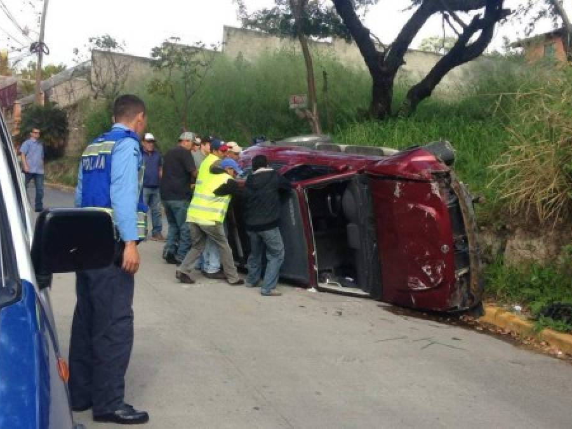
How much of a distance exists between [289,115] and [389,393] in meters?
18.8

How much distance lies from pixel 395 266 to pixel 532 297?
1.52 metres

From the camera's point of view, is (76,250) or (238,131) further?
(238,131)

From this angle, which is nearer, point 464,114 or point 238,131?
point 464,114

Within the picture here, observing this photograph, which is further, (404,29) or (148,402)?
(404,29)

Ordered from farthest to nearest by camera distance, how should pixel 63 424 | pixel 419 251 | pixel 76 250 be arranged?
pixel 419 251, pixel 76 250, pixel 63 424

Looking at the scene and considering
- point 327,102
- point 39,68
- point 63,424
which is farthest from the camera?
point 39,68

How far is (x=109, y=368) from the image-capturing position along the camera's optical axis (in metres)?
5.08

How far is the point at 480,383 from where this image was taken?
6.58m

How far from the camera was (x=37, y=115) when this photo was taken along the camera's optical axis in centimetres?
2965

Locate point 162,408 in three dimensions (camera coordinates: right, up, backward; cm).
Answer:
(-82, -129, -556)

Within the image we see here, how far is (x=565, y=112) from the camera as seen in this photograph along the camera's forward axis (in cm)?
944

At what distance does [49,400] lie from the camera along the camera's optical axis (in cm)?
230

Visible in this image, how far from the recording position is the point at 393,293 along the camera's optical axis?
29.5 ft

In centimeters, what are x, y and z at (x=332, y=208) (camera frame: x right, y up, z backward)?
(58, 7, -1018)

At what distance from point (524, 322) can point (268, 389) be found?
3422 millimetres

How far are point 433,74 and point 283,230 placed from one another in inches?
423

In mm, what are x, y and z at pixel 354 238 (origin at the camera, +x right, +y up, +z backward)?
(768, -267, -9278)

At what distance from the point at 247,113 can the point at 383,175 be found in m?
16.9

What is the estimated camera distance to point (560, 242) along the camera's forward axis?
9.04 metres

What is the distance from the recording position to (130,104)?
5.33 m

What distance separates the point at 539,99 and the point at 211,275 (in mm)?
4662

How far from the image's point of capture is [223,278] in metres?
10.6
